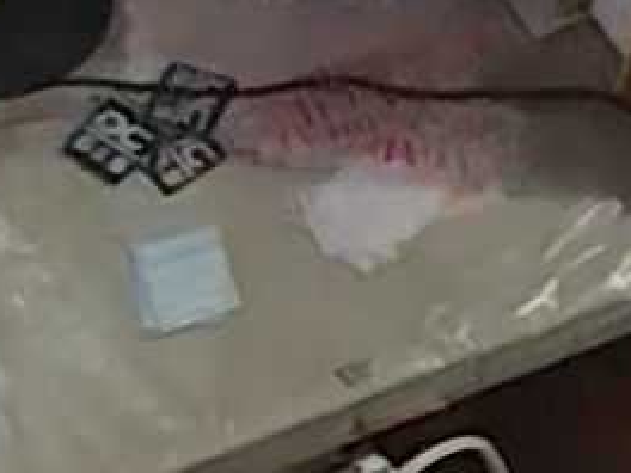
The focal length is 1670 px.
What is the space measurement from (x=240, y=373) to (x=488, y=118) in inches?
7.35

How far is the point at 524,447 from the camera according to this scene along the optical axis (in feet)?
4.802

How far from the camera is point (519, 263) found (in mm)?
776

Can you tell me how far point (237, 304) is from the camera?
0.776m

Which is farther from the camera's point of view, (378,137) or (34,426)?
(378,137)

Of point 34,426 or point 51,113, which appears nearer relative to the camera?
point 34,426

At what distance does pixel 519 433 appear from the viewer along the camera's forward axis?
4.786ft

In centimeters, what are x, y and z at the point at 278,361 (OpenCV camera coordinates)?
(-1.7, 5.7, 75.4)

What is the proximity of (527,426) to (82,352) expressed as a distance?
767 mm

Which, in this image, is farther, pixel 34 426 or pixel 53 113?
pixel 53 113

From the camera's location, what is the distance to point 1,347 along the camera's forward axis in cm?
76.6

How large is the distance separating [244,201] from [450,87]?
0.123 m

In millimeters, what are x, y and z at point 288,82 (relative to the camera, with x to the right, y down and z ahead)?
(-14, -78, 850)

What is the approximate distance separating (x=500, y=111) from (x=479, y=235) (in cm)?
7.7

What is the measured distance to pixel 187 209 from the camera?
0.805 m

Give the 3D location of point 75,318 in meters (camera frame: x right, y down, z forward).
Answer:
(-0.111, 0.038, 0.772)

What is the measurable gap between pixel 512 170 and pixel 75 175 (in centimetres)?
21.3

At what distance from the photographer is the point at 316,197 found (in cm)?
80.5

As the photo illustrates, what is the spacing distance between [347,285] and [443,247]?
0.162 feet

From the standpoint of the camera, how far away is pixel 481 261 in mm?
778

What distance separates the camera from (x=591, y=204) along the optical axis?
792 millimetres
